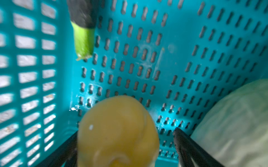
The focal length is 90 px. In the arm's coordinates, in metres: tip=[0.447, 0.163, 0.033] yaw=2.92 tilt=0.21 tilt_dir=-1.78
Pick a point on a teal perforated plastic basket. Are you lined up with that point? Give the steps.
Teal perforated plastic basket: at (36, 72)
Going straight down, the gripper lands at: (128, 122)
Gap right in the image: about -0.066 m
Gap up in the image: about 0.061 m
Image right, in the arm's axes = (cos(yaw), sin(yaw)) = (cos(2.92), sin(2.92)) = (-0.976, 0.220)
Image up, in the arm's axes = (-sin(yaw), cos(yaw)) = (-0.220, -0.976)
Move = gap right * image right + gap up * image up = -0.066 * (-0.976, 0.220) + 0.061 * (-0.220, -0.976) = (0.051, -0.074) m
Goal = tip + move = (0.447, 0.163) + (0.051, -0.074) = (0.498, 0.089) m
Length of the move = sqrt(0.051^2 + (-0.074)^2) = 0.090 m
Lined up (within 0.02 m)? 0.090 >= 0.02, so no
